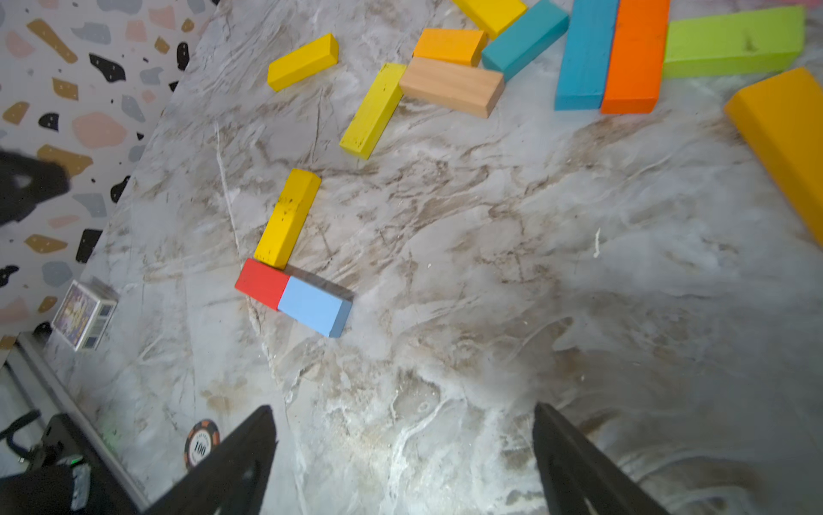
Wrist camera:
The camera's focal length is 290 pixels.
Question: I need to center on the green block at (716, 47). Shift left or right?
A. left B. right
Answer: B

Question: Determine whether the long yellow block at (287, 220) is within 40 centimeters of the end-effector fingertips.
A. Yes B. No
Answer: A

Question: Please report the distance between the lens and the short red block at (261, 281).
A. 25.9 centimeters B. 3.4 centimeters C. 13.1 centimeters D. 6.7 centimeters
Answer: A

